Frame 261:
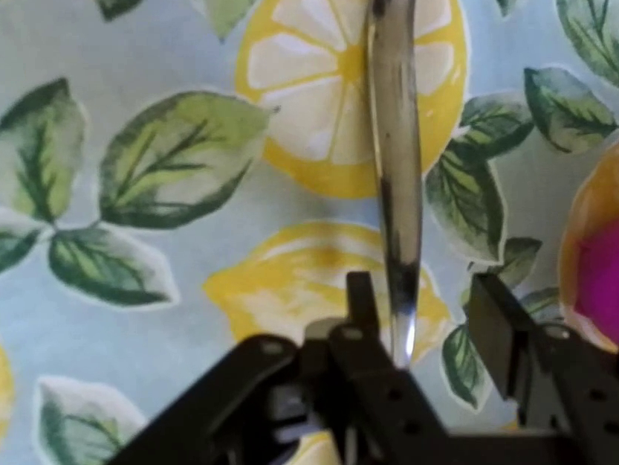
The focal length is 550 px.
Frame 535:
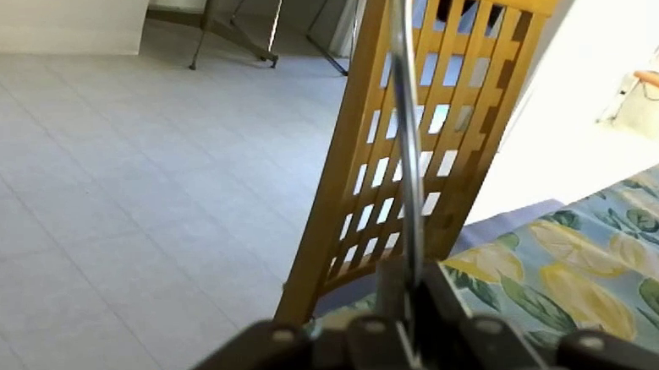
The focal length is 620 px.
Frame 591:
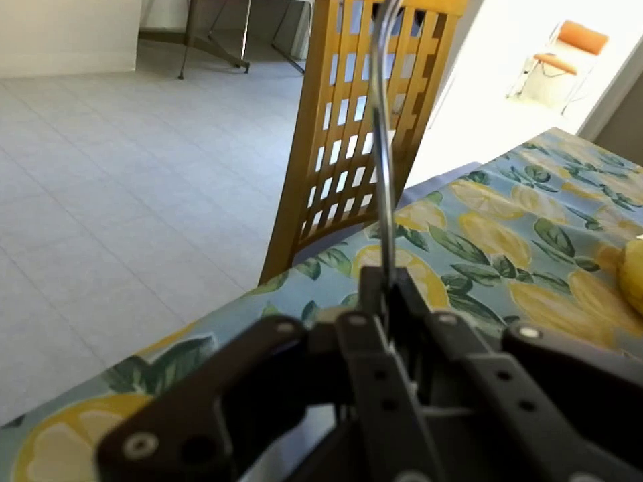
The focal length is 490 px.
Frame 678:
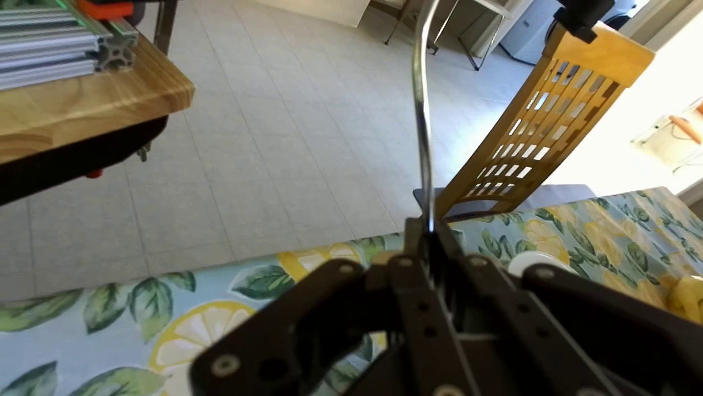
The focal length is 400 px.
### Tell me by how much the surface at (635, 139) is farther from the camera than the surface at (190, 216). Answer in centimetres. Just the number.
308

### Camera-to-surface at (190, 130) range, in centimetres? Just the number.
140

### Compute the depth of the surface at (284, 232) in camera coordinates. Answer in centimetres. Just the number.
131

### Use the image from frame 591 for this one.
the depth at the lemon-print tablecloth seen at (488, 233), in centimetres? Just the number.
48

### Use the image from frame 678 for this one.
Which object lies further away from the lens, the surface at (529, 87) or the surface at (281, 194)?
surface at (281, 194)

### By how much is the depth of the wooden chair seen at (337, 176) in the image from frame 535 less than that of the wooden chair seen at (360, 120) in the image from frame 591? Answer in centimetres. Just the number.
11

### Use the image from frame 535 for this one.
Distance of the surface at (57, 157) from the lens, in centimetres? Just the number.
172

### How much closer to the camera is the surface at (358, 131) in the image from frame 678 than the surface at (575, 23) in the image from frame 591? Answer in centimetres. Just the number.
237

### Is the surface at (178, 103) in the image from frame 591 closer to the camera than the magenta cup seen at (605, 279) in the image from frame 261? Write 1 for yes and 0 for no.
0

